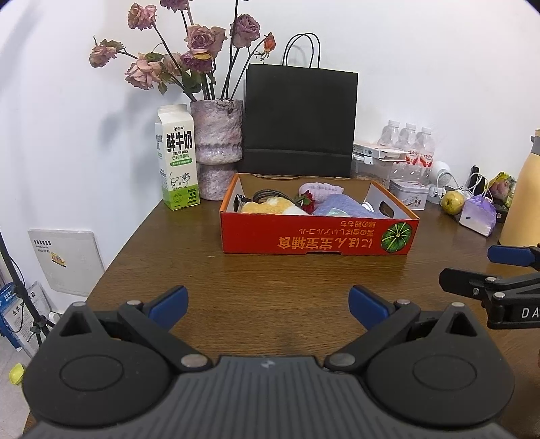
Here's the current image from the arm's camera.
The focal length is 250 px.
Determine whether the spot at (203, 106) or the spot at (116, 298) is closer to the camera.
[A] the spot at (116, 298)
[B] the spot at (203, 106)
A
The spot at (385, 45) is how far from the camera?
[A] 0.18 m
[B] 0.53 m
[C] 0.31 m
B
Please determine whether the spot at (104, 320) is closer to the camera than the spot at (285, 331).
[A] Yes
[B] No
A
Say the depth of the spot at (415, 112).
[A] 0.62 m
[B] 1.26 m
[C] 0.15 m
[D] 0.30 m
A
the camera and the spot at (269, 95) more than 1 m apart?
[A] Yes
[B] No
B
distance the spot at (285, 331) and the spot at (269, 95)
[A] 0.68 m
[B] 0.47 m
B
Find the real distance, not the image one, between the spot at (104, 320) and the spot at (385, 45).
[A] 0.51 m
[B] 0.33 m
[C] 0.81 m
C
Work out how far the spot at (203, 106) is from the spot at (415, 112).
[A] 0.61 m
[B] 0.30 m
A
